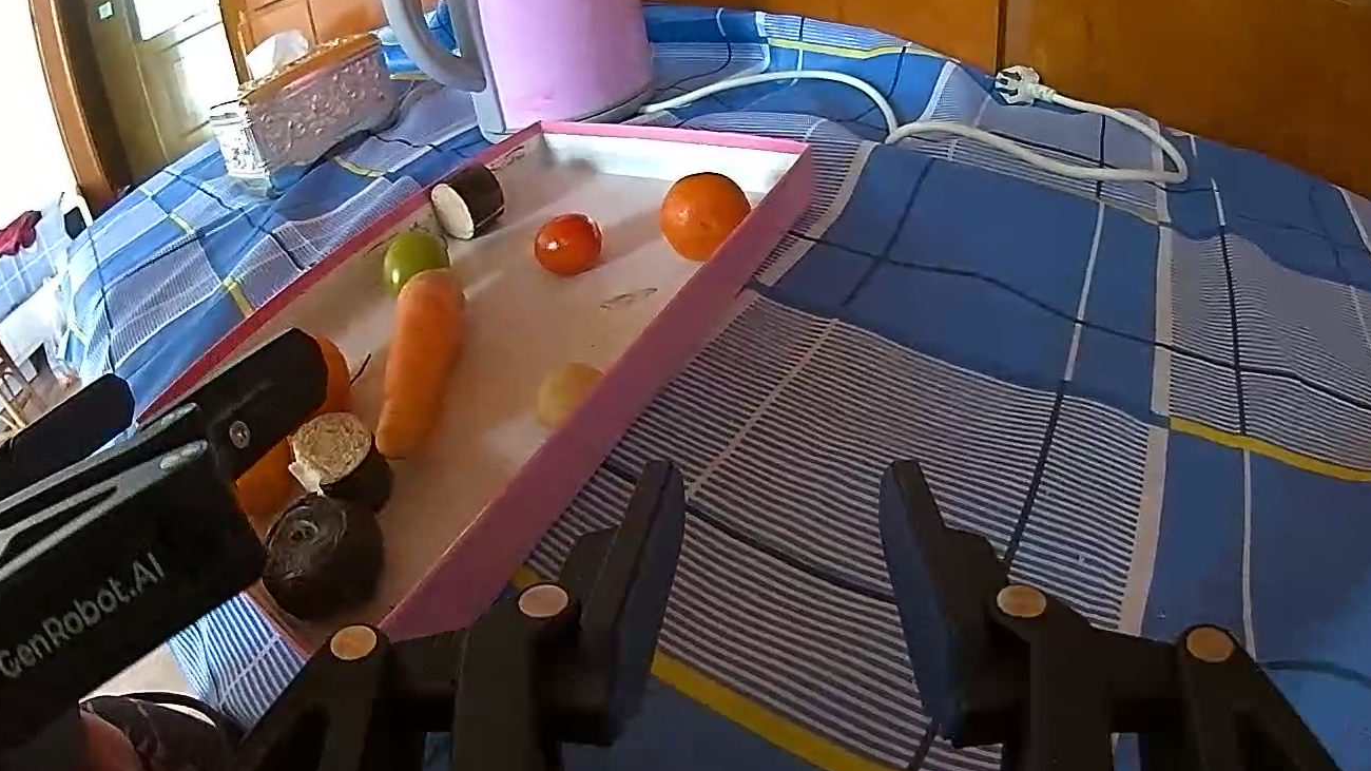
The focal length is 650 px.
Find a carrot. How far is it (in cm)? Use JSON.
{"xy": [427, 335], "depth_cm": 22.0}
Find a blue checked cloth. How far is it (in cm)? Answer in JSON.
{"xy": [1248, 398], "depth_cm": 21.4}
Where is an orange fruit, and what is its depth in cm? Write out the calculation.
Position in the image: (702, 208)
Edge pixels: (671, 244), (728, 178)
Span in the image = √((728 − 671)² + (244 − 178)²) = 87 px
True span ≈ 3.8 cm
Depth = focal length × true span ÷ span in the image = 650 × 3.8 ÷ 87 = 28.4 cm
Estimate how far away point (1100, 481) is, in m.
0.191
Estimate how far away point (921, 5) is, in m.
0.483
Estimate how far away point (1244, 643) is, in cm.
13.3
